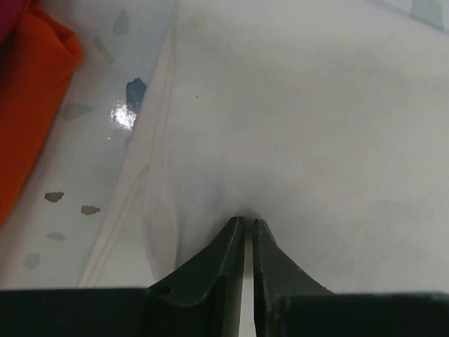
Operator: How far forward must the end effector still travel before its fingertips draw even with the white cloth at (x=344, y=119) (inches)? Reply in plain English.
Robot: I'd say 1.1 inches.
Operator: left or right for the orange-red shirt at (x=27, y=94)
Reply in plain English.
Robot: I'm going with left.
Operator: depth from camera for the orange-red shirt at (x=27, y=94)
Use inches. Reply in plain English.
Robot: Its depth is about 4.4 inches.
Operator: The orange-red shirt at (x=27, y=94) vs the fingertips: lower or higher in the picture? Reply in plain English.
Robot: The orange-red shirt at (x=27, y=94) is higher in the picture.
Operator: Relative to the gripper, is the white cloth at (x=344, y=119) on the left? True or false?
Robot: false
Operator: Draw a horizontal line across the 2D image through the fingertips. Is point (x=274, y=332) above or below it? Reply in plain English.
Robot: Point (x=274, y=332) appears below the fingertips in the 2D image.
